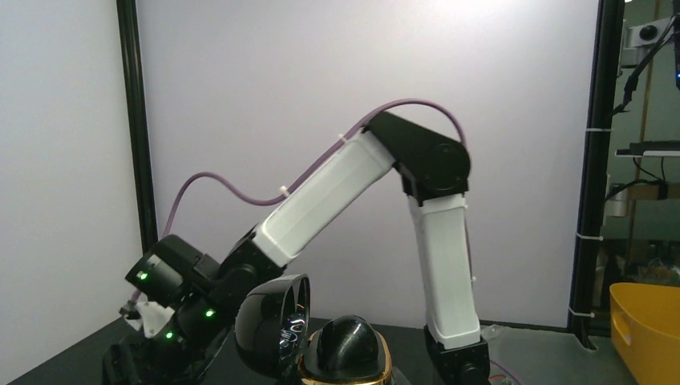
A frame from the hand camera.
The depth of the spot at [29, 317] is 65.2 cm.
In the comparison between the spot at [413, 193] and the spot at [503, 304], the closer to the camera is the spot at [413, 193].
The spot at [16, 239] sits 62.4 cm from the camera.
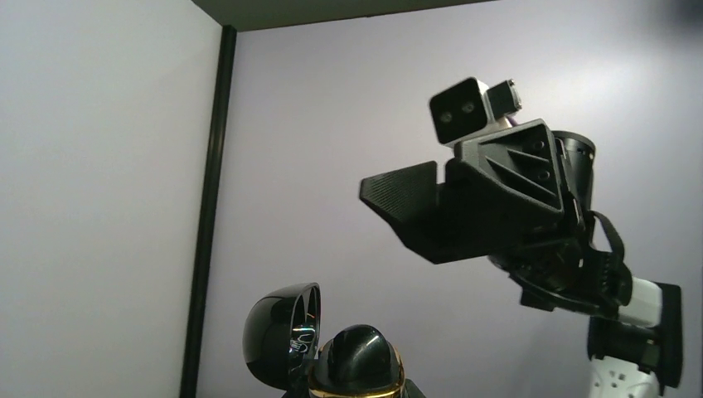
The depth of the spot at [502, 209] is 18.8 cm.
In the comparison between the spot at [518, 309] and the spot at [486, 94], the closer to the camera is the spot at [486, 94].
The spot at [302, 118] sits 86.3 cm from the camera.
